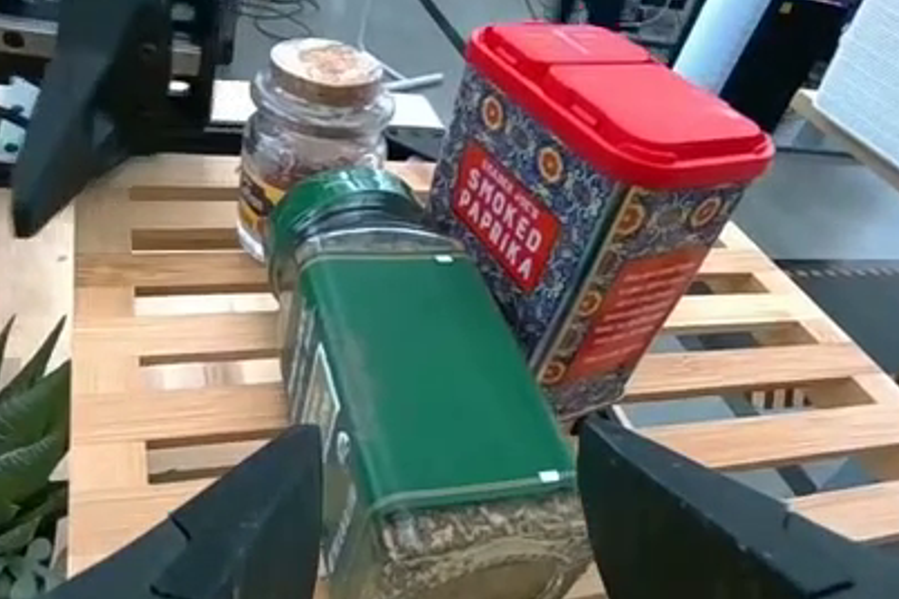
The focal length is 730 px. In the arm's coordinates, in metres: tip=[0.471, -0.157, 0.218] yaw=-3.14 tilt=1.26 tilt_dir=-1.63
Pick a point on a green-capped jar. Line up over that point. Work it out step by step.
Green-capped jar: at (417, 441)
Spot straight below the gripper: (436, 492)
Gap right in the picture: about -0.003 m
Gap up in the picture: about 0.009 m
Picture right, in the arm's axes = (cos(yaw), sin(yaw)) = (cos(-3.14), sin(-3.14)) = (-1.000, -0.002)
Picture up, in the arm's axes = (-sin(yaw), cos(yaw)) = (0.002, -1.000)
Move = gap right * picture right + gap up * picture up = -0.003 * (-1.000, -0.002) + 0.009 * (0.002, -1.000) = (0.003, -0.009) m
Target = tip + move = (0.471, -0.157) + (0.003, -0.009) = (0.474, -0.166) m
Distance to move = sqrt(0.003^2 + (-0.009)^2) = 0.009 m
Already lined up (within 0.02 m)? 0.009 < 0.02, so yes
